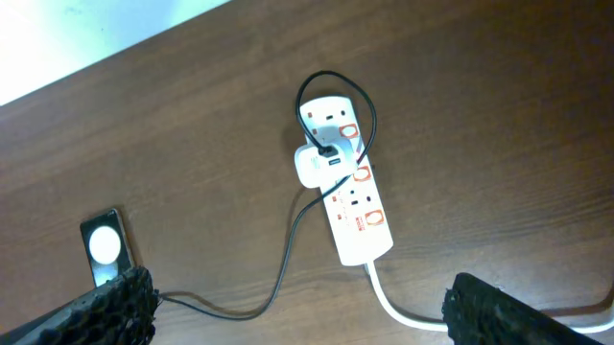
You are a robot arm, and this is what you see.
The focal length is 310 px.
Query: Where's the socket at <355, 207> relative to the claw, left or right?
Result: right
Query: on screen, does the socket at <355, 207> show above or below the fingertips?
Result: above
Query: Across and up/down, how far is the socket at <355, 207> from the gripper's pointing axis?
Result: right by 2.3 inches, then down by 4.8 inches
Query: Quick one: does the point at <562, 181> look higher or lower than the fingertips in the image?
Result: higher
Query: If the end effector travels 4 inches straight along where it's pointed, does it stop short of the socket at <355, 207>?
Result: yep
